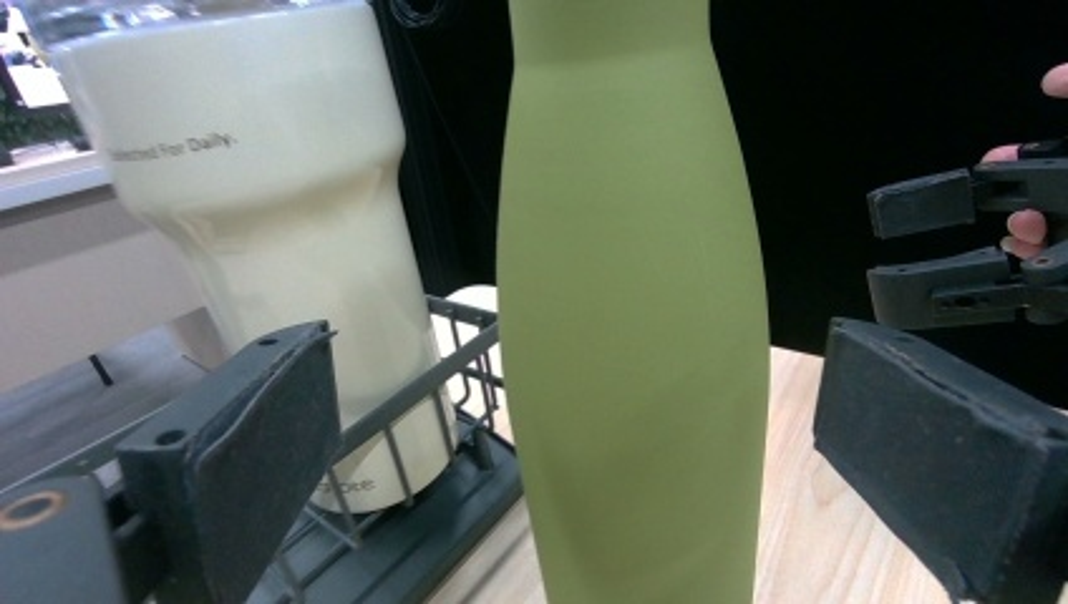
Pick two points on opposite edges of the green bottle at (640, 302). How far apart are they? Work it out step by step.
Physical size: about 6.0 cm
Edge pixels: (499, 302), (764, 302)
Size in the image = 764 - 499 = 265 px
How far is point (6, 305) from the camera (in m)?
1.128
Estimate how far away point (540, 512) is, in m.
0.148
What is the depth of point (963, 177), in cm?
24.3
